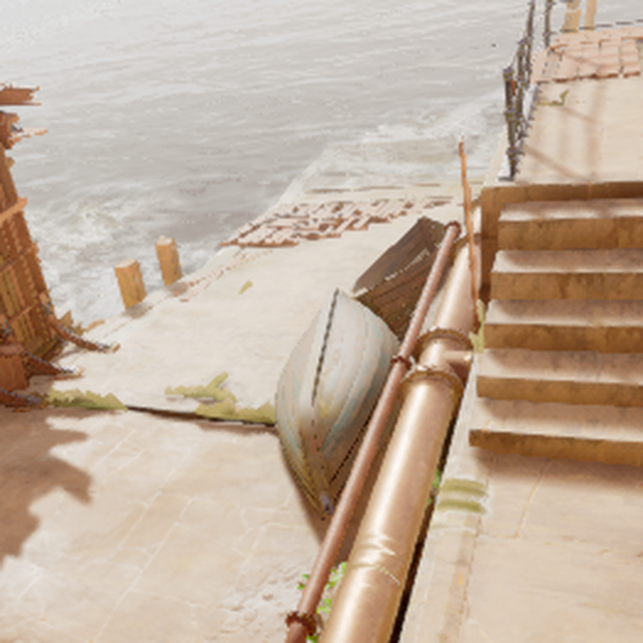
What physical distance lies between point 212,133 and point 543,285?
114ft

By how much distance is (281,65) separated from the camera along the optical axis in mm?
52314

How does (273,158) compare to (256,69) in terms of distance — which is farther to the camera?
(256,69)

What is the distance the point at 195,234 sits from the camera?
28.1m

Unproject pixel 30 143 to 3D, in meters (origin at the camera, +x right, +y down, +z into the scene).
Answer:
(-16.66, -10.02, 44.46)

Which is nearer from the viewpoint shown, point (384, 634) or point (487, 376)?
point (384, 634)

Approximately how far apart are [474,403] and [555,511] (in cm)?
148

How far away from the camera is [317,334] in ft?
36.0

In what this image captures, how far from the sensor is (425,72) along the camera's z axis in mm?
44528

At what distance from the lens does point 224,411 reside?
1108 centimetres

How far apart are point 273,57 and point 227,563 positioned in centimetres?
5055

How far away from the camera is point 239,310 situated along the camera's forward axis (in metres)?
16.2

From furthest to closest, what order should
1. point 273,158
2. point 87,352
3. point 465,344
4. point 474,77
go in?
point 474,77
point 273,158
point 87,352
point 465,344

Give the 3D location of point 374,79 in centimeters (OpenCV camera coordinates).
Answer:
(233, -1236, 4488)

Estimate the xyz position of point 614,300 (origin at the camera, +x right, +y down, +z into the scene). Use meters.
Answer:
(2.43, -0.11, 7.37)

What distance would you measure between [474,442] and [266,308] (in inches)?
387

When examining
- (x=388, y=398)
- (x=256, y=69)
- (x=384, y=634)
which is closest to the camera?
(x=384, y=634)

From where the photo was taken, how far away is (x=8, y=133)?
1311 cm

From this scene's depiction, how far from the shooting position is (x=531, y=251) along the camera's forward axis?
308 inches

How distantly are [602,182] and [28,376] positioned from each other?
905cm

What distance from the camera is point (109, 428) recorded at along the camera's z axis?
35.8 feet

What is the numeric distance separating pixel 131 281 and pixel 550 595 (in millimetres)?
12923

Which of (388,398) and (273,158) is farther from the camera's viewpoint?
(273,158)
